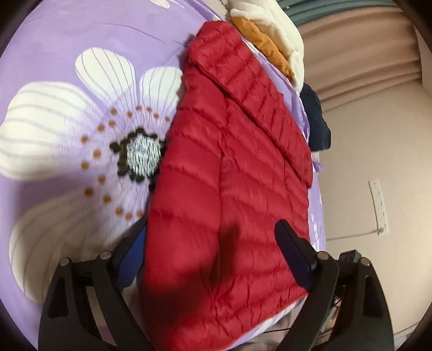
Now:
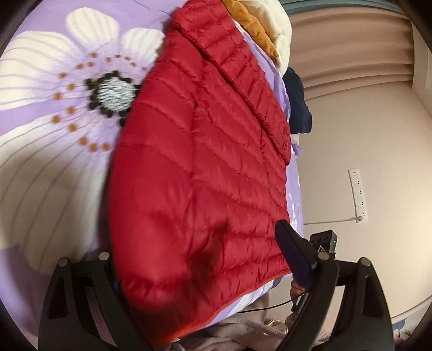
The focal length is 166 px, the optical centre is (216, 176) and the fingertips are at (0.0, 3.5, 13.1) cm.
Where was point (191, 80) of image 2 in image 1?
[216, 126]
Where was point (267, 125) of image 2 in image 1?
[290, 155]
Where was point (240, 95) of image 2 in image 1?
[263, 130]
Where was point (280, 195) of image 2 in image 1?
[303, 221]
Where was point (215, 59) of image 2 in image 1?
[236, 96]
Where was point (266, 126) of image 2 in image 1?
[289, 157]
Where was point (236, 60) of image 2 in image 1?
[256, 93]
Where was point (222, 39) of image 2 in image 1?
[240, 71]
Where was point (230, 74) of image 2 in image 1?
[252, 110]
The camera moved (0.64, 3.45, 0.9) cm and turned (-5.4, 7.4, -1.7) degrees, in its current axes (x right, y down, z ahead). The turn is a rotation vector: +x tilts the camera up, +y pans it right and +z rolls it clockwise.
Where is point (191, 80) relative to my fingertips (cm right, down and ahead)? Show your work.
Same point in image 1: (216, 126)
Lens distortion: too large to triangulate
Estimated depth ≈ 14.2 cm
Right of the camera ≈ -2.4 cm
Down from the camera ≈ -9.5 cm
Offset = (right, down, depth) − fingertips = (-2.4, -9.5, 14.2) − (0.0, 3.5, 13.1) = (-2.4, -13.0, 1.1) cm
Would closing now pinch that exact spot? no
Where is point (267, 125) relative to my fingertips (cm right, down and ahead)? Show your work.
Same point in image 1: (290, 155)
Lens distortion: too large to triangulate
Estimated depth ≈ 29.0 cm
Right of the camera ≈ 9.7 cm
Down from the camera ≈ -9.7 cm
Offset = (right, down, depth) − fingertips = (9.7, -9.7, 29.0) − (0.0, 3.5, 13.1) = (9.7, -13.2, 15.9) cm
Would closing now pinch that exact spot? no
